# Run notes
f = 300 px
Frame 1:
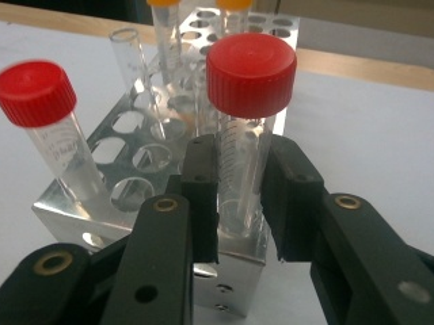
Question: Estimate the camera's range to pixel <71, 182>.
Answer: Roughly 11.8 cm.

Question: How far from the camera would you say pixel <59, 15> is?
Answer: It's about 49.5 cm away.

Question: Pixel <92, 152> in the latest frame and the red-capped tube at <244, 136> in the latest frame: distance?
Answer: Just about 10.6 cm.

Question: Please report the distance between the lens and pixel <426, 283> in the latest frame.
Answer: Around 4.9 cm.

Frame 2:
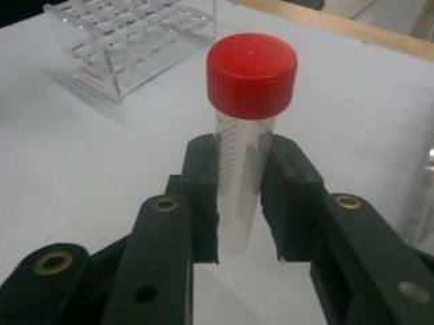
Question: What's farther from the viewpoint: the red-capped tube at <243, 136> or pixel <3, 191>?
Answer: The more distant is pixel <3, 191>.

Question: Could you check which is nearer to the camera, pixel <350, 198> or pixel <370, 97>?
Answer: Pixel <350, 198>.

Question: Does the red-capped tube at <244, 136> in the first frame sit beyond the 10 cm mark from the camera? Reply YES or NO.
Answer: NO

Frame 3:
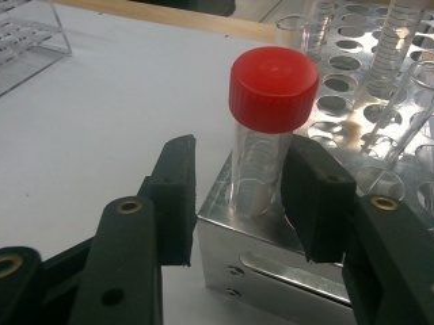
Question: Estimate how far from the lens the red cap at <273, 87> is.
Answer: About 6.4 cm.

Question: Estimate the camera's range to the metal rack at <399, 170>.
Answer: Its depth is about 12.2 cm.

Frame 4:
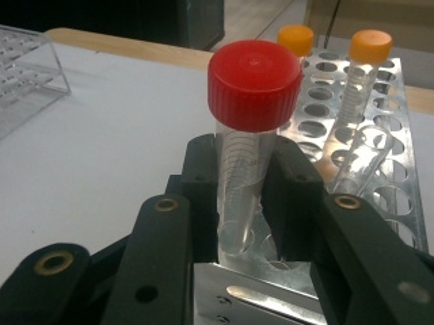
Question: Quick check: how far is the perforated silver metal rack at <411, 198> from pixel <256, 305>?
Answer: 9.5 cm or so.

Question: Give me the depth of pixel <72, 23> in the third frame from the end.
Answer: Looks like 25.1 cm.

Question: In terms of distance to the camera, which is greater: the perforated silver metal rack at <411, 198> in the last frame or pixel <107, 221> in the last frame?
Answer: My answer is pixel <107, 221> in the last frame.

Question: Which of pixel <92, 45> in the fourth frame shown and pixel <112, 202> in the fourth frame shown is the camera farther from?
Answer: It would be pixel <92, 45> in the fourth frame shown.

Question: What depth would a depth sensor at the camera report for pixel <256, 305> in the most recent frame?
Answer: Depth: 14.2 cm.

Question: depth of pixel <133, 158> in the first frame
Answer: Maybe 14.6 cm.

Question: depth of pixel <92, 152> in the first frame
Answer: Roughly 15.0 cm.

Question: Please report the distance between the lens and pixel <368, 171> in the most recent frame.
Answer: It's 16.4 cm away.

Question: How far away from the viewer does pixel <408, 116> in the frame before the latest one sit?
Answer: 14.5 cm or so.

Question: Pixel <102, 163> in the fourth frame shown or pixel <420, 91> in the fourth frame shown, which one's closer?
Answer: Pretty sure it's pixel <102, 163> in the fourth frame shown.

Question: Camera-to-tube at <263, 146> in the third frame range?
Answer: It's 7.8 cm away.

